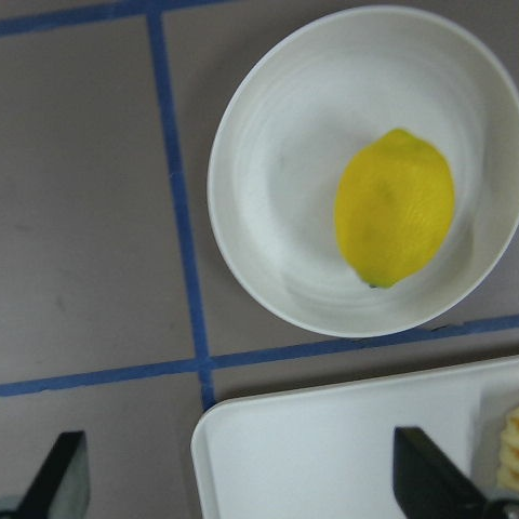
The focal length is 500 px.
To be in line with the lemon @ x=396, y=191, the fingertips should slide 3.8 in right.
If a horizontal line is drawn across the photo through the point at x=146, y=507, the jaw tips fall above it.
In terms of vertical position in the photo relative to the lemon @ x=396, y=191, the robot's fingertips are further down.
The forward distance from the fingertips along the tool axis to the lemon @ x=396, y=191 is 5.0 in.
